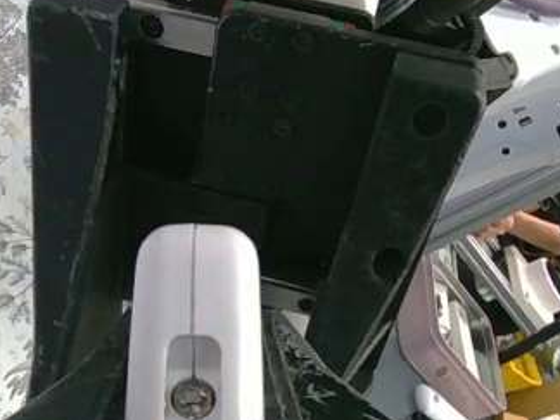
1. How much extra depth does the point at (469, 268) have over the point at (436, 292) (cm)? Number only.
25.7
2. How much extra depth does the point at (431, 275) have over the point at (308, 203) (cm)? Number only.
85.0
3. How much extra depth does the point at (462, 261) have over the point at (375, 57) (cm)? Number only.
114.2
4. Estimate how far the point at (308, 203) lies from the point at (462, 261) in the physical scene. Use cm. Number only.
116.4
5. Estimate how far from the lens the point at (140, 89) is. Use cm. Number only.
18.5
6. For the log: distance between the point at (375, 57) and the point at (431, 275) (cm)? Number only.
90.1
